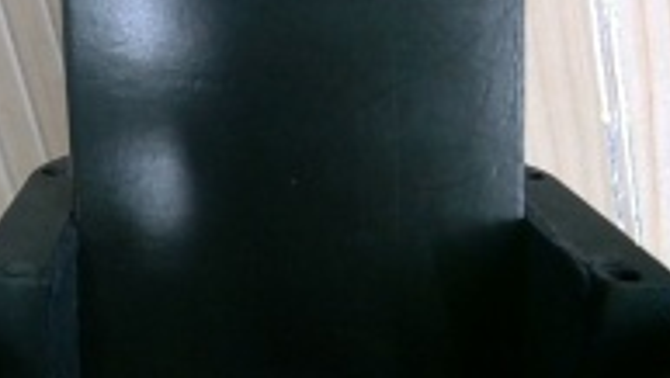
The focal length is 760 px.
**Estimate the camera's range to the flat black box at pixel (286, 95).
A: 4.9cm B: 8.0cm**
B: 8.0cm

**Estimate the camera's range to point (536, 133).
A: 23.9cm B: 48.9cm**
A: 23.9cm

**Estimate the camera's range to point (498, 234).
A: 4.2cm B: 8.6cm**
B: 8.6cm

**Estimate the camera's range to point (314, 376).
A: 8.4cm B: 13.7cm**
A: 8.4cm

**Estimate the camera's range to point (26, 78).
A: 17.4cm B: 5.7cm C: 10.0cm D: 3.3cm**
A: 17.4cm

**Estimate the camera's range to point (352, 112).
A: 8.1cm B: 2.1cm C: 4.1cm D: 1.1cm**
A: 8.1cm

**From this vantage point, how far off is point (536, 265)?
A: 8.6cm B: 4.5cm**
A: 8.6cm

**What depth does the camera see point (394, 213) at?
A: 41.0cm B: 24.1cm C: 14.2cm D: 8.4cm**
D: 8.4cm

